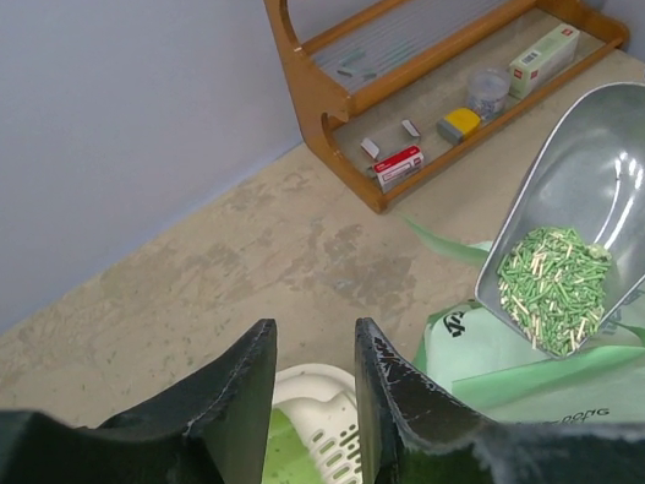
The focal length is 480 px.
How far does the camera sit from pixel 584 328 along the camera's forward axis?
22.1 centimetres

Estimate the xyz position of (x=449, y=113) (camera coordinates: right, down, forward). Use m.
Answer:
(0.185, -0.187, 0.686)

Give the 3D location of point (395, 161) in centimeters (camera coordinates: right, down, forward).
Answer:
(9.8, -10.8, 63.4)

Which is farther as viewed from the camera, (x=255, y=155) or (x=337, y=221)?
(x=255, y=155)

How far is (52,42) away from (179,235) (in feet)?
0.95

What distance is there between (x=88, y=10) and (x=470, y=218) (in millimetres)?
491

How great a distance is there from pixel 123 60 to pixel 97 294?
1.037 ft

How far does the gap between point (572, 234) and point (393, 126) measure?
1.628 feet

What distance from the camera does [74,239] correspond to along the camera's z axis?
646mm

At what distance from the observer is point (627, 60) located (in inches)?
27.79

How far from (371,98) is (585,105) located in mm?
341

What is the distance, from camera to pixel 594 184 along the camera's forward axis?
0.806ft

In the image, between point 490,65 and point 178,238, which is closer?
point 178,238

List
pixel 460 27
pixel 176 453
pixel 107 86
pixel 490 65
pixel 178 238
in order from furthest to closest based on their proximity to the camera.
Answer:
pixel 490 65, pixel 178 238, pixel 460 27, pixel 107 86, pixel 176 453

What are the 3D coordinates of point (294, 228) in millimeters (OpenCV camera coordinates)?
(-38, -18, 660)

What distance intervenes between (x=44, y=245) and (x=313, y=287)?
13.97 inches

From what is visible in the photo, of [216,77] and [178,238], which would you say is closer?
[216,77]

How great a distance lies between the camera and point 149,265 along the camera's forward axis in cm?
67.5

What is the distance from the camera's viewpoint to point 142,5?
513mm

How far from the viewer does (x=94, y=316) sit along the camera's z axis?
0.65 m

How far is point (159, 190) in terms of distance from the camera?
670mm

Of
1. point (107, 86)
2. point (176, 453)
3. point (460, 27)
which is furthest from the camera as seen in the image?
point (460, 27)

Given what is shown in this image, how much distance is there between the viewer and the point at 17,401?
1.978 feet
